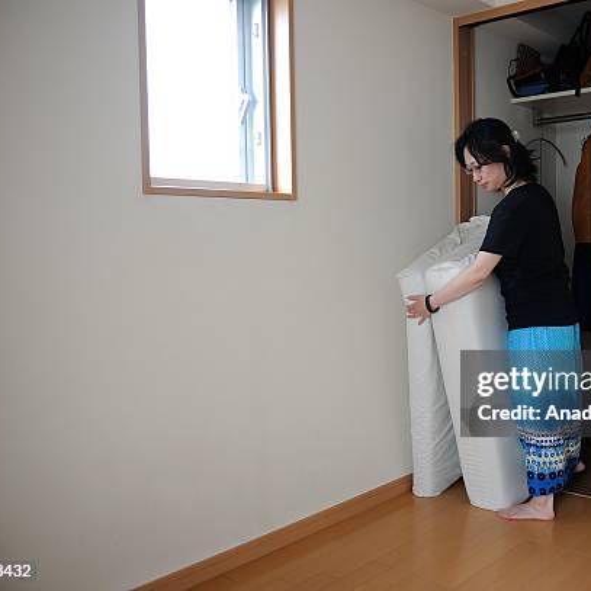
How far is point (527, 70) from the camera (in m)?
3.80
